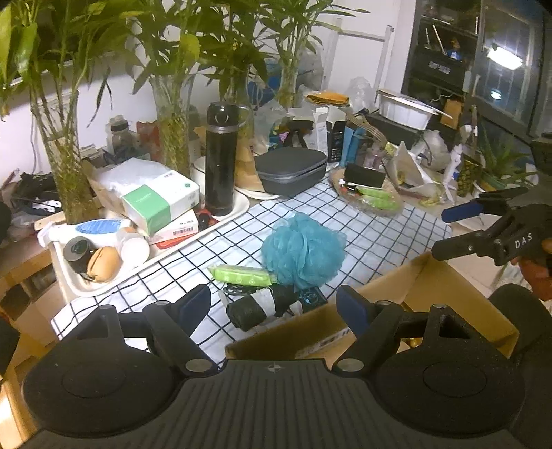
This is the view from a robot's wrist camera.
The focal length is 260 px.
> Please tell me the depth of the surface at <64, 180> as seen from the camera.
364 mm
> how far the surface at <318, 406> from the surface at <370, 143>
830 mm
> Distance of the surface at <318, 406> from the lens?
43 mm
> Checking: how far is the surface at <370, 143> from my camera right now?
751 mm
